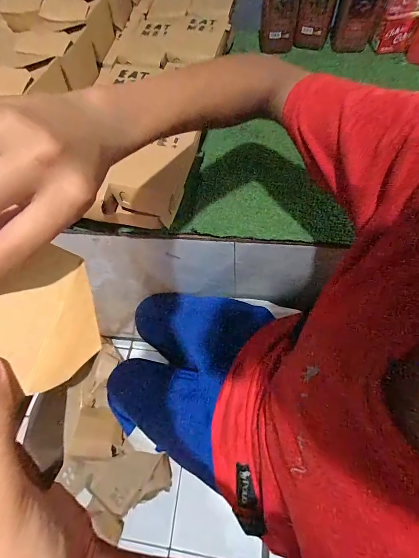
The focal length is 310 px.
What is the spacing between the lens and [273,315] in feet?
2.076

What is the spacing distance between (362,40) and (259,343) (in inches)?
26.98

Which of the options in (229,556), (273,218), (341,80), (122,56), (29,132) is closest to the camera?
(29,132)

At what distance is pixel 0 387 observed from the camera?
0.150m

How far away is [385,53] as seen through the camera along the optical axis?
594mm

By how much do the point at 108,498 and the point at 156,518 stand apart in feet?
0.576

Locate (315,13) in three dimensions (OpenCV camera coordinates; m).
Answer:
(0.218, -0.545, 0.552)

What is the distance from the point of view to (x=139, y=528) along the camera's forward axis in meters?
1.175

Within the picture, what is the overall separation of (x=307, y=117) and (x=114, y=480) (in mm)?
1329

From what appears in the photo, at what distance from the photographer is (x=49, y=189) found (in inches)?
5.58

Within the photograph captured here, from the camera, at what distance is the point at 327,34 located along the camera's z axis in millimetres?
613

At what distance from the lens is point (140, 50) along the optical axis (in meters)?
0.531

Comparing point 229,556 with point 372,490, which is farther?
point 229,556

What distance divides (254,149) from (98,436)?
1.156m

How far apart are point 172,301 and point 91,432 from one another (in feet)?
2.549

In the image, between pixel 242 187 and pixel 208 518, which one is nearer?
pixel 242 187

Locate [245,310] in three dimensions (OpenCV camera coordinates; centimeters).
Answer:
(7.5, 5.7, 64.9)

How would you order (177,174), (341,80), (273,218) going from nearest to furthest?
(341,80), (177,174), (273,218)

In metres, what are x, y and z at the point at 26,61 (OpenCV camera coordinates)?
(-0.267, -0.318, 0.407)

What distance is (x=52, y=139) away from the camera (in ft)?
0.449

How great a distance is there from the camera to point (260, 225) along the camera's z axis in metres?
0.468

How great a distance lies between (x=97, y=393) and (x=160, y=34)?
1253 mm
